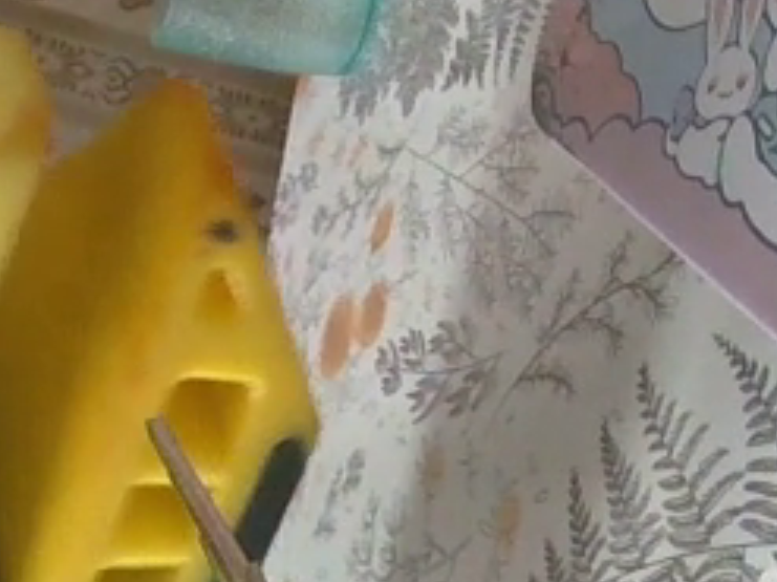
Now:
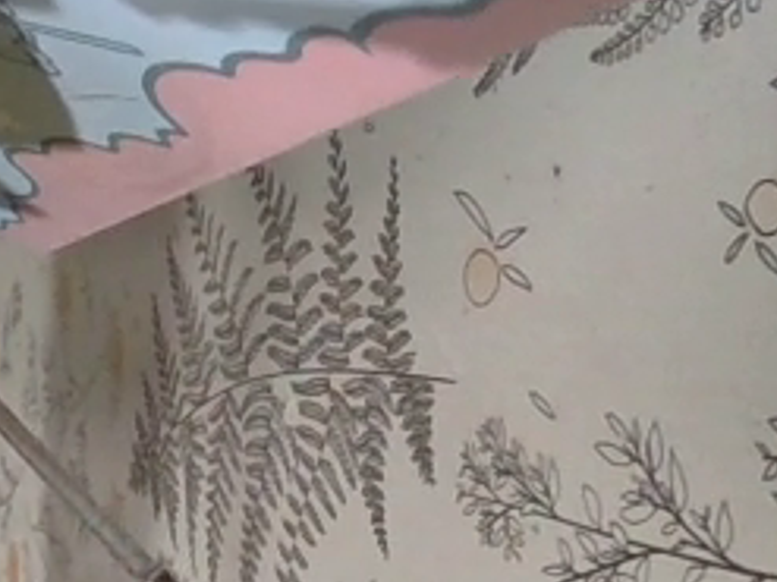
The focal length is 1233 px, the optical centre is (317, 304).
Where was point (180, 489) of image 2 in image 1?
out of view
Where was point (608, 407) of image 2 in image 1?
out of view
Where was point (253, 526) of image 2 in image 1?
out of view
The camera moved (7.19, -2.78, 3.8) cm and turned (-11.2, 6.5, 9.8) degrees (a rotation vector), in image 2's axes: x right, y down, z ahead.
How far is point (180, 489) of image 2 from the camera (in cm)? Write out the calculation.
In image 1: out of view, so can't triangulate
Estimated depth ≈ 28.3 cm
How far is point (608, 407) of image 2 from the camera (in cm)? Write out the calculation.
In image 1: out of view, so can't triangulate
Estimated depth ≈ 14.2 cm
